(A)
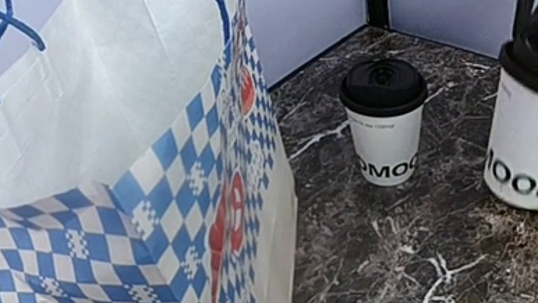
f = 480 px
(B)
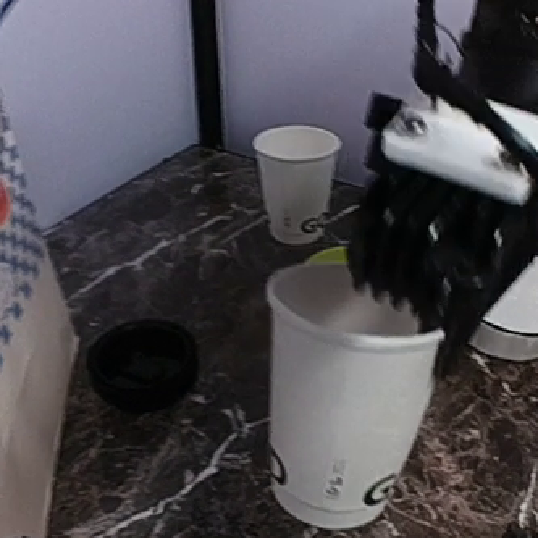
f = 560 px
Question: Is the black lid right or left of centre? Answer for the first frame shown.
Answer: right

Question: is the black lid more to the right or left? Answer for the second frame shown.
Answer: left

